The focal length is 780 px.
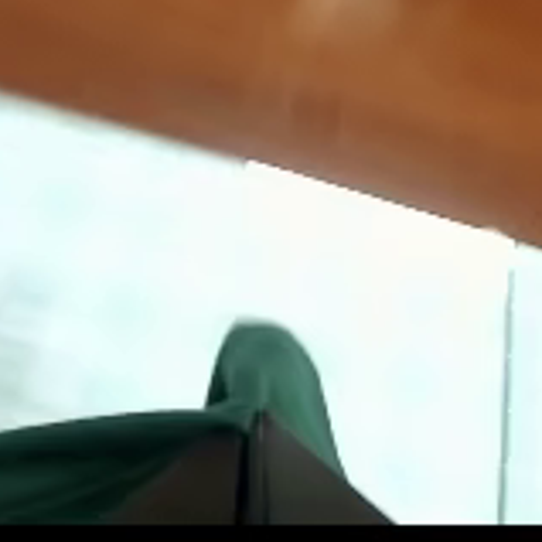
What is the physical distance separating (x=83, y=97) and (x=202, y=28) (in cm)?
13.3

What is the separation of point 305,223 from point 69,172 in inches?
8.32

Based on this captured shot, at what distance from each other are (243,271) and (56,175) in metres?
0.179

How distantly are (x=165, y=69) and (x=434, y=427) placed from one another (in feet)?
1.351

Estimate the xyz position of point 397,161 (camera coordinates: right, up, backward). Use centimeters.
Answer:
(12.3, 10.6, -76.9)

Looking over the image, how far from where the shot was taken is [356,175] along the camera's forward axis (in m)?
0.744

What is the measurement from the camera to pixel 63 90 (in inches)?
27.24

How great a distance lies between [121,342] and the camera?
2.012ft

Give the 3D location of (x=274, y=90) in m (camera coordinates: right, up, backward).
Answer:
(0.003, 0.176, -0.764)

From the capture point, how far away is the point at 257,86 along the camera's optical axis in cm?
76.1

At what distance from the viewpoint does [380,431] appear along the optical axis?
647 mm

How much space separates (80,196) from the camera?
0.656 metres

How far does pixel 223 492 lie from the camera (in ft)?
0.473

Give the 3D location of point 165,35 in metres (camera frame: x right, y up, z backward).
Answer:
(-0.100, 0.222, -0.736)

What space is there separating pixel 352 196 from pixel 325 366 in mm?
172

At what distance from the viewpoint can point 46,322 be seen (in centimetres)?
60.3

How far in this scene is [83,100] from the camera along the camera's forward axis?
2.278 ft

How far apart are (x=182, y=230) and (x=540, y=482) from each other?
1.226 feet
